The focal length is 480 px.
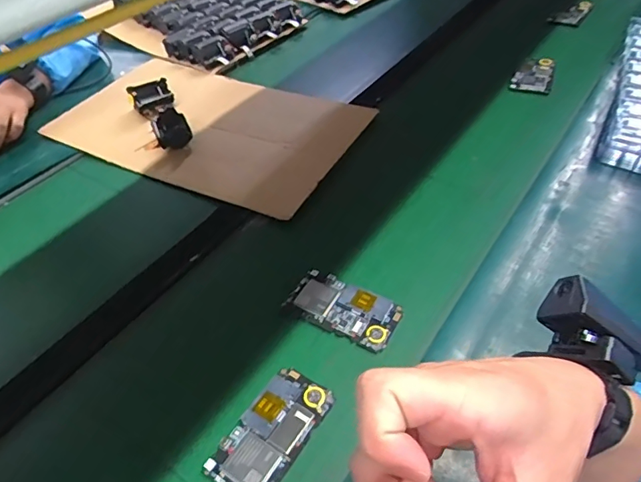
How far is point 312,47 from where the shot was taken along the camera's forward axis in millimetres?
1064

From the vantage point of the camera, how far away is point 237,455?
43.8 centimetres

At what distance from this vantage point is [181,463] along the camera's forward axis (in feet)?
1.454

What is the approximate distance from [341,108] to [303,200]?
21.9cm

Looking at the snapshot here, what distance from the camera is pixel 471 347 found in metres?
0.505

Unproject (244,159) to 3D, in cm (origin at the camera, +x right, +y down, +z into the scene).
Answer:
(-11.9, -12.7, 75.2)

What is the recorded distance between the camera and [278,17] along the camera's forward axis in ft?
3.467

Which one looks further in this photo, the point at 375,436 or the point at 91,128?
the point at 91,128

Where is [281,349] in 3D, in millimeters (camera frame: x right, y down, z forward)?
(-42, 118, 524)

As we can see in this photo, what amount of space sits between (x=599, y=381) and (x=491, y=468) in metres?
0.093

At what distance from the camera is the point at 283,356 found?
1.692ft

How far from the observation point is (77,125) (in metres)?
0.817

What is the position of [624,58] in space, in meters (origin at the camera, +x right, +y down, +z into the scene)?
(0.516, -0.309, 0.821)

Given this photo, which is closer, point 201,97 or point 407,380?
point 407,380

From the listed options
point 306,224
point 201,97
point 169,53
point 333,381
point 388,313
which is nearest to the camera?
point 333,381

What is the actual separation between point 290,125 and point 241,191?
0.172 m

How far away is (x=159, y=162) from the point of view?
755 millimetres

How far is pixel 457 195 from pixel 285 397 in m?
0.373

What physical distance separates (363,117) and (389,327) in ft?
1.293

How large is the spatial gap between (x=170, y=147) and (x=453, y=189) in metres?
0.442

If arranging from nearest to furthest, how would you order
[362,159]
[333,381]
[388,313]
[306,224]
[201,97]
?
[333,381], [388,313], [306,224], [362,159], [201,97]

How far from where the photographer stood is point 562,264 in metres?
0.571

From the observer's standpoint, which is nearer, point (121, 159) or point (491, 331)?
point (491, 331)
